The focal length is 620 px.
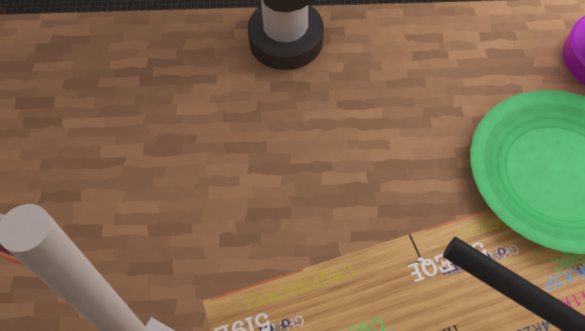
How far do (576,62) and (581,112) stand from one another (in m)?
0.070

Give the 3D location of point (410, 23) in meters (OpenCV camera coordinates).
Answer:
(0.164, -0.198, 0.857)

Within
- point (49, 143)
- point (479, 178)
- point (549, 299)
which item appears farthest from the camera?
point (49, 143)

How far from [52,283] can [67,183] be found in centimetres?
39.7

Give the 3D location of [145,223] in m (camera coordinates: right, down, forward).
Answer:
(-0.170, 0.067, 0.715)

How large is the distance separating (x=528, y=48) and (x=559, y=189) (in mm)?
216

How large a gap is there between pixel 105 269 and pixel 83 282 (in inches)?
12.39

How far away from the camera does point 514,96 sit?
0.770 m

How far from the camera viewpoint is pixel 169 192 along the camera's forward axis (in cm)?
73.4

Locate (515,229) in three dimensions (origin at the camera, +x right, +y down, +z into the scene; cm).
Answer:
(24.7, 7.1, 68.4)

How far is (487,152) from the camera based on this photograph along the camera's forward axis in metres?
0.739

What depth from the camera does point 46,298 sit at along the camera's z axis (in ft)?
2.208

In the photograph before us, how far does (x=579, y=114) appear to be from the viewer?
0.764 meters

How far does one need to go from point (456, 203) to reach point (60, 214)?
46.3 cm

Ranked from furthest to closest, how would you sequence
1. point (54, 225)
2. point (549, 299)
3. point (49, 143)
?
point (49, 143)
point (549, 299)
point (54, 225)

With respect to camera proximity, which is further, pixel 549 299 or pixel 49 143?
pixel 49 143

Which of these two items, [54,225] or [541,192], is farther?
[541,192]

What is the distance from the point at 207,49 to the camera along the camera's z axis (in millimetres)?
839

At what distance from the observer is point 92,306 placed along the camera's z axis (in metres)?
0.416

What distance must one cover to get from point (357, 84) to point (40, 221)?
542 millimetres

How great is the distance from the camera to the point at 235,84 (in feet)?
2.656

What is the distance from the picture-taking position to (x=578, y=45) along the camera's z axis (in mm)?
789
